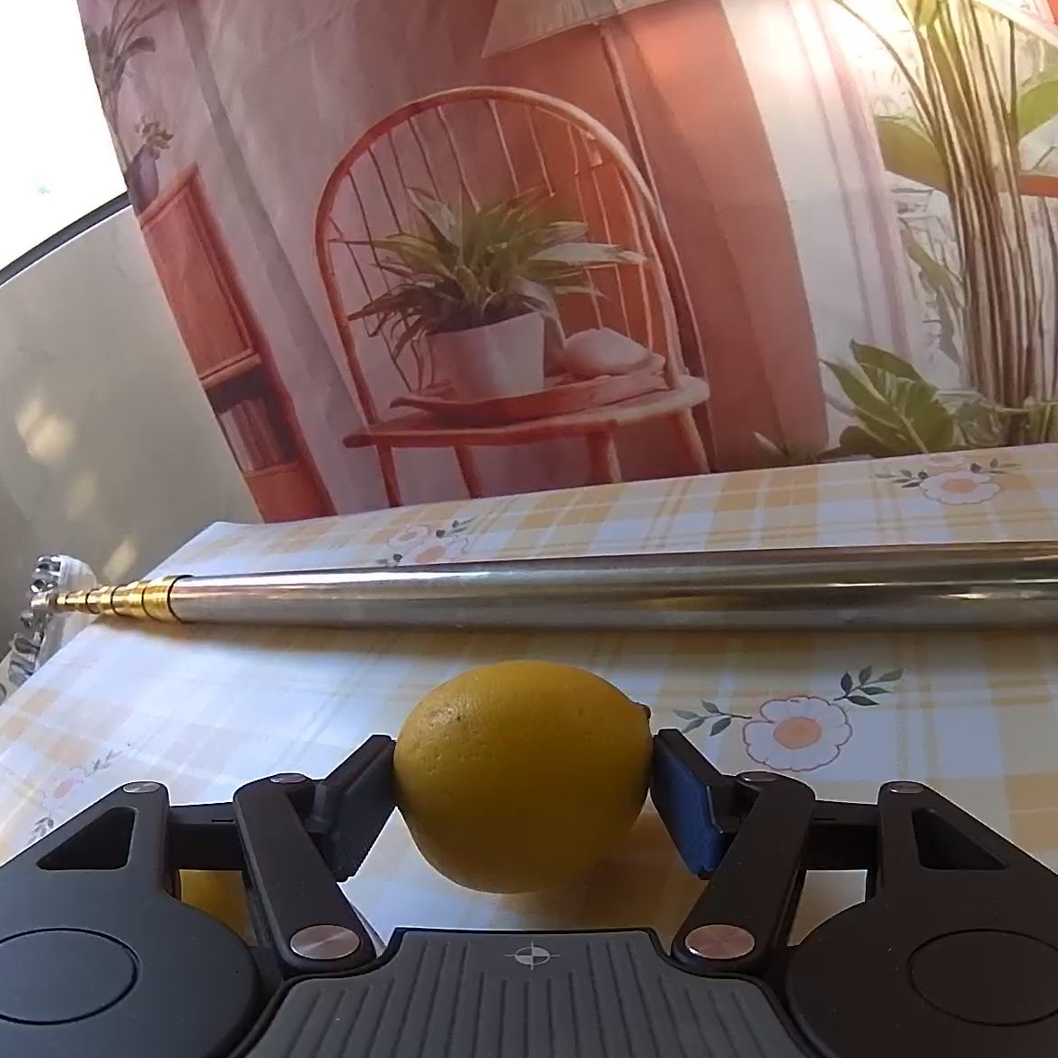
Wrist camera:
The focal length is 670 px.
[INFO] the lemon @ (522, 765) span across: 5 cm.
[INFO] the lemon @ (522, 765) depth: 12 cm.
